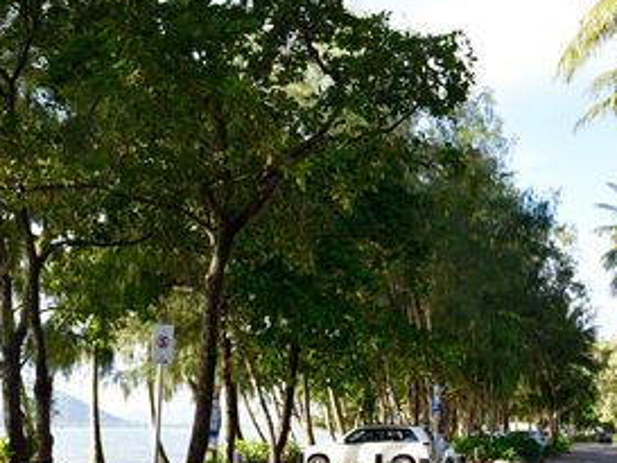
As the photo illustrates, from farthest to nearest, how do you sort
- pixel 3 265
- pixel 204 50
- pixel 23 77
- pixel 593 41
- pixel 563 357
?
pixel 563 357 > pixel 593 41 > pixel 3 265 > pixel 23 77 > pixel 204 50

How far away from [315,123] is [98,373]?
2207cm

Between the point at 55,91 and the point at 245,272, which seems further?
the point at 245,272

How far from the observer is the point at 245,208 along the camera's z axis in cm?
1693

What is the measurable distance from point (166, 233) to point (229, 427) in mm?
11791

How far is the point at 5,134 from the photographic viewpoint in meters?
15.2

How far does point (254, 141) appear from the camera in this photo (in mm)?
15964

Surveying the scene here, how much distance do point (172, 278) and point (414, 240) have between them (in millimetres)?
6442

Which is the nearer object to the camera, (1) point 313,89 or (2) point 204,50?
(2) point 204,50

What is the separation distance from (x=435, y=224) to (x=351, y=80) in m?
15.1

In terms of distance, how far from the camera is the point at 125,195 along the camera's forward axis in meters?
16.3

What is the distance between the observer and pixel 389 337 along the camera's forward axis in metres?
29.0

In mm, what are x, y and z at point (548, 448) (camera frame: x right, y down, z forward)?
(11307, 10294, 51655)

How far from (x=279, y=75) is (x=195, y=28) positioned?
2.39m

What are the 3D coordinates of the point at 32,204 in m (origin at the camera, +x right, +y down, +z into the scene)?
(-3.72, -0.35, 15.89)

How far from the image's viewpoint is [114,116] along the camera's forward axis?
1512 centimetres

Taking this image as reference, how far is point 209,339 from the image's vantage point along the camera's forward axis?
1614cm

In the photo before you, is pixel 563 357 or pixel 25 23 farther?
pixel 563 357

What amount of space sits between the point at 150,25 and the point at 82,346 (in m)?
20.6

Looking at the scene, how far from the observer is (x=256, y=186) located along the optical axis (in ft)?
54.1

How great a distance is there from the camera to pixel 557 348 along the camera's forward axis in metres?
51.2

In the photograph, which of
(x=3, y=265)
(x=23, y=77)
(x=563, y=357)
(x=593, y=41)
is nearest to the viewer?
(x=23, y=77)

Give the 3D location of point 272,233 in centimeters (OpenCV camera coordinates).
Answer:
(-61, 5, 1968)
